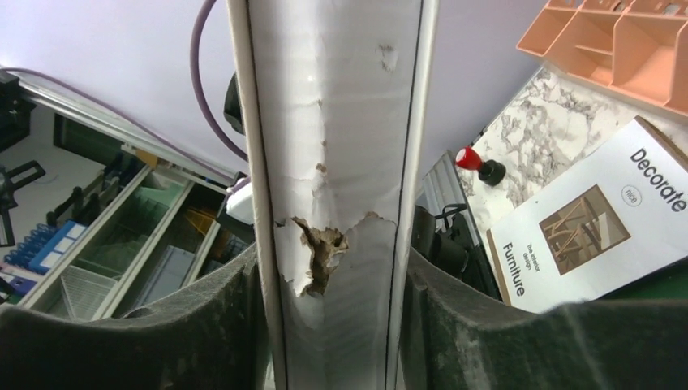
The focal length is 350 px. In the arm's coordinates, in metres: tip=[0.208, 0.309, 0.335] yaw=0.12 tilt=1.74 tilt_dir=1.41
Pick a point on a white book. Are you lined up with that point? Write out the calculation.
White book: pixel (593, 233)
Spot straight below the gripper: below the image
Gap right in the image ≈ 0.026 m
Gap up in the image ≈ 0.165 m
Image right, in the arm's axes = (cos(yaw), sin(yaw)) = (cos(0.12), sin(0.12)) = (0.993, 0.120)
Image up, in the arm's axes = (-sin(yaw), cos(yaw)) = (-0.120, 0.993)
Move = gap right × image right + gap up × image up = 0.026 × (0.993, 0.120) + 0.165 × (-0.120, 0.993) = (0.006, 0.167) m
Target = tip + move = (0.208, 0.309) + (0.006, 0.167) = (0.214, 0.476) m
Length of the move = √(0.006² + 0.167²) = 0.167 m
Lined up (within 0.02 m)? 0.167 ≥ 0.02, so no
